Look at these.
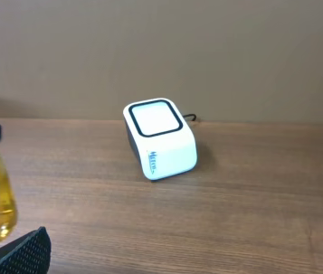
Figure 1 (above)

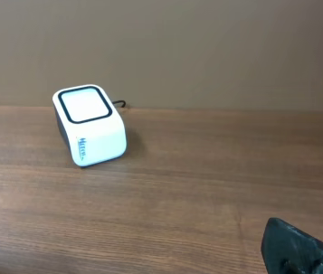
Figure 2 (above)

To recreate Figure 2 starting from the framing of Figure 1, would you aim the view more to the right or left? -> Right
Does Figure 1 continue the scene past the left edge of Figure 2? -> Yes
